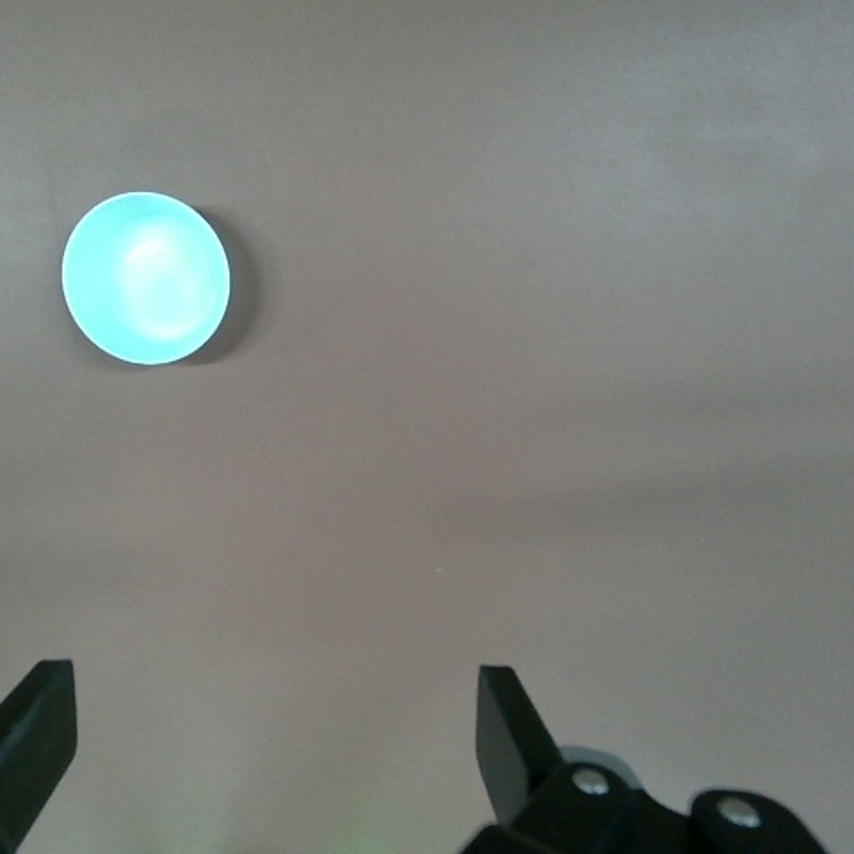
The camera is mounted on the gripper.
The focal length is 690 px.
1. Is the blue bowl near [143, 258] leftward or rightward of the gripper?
Left, no doubt.
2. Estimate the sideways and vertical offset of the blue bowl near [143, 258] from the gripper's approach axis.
The gripper should go 5.0 inches left and 5.8 inches up.
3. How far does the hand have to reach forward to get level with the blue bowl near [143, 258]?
Around 15.0 inches forward.
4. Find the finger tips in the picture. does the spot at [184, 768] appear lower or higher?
The spot at [184, 768] is lower in the picture.
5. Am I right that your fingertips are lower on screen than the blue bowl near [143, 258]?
Yes.
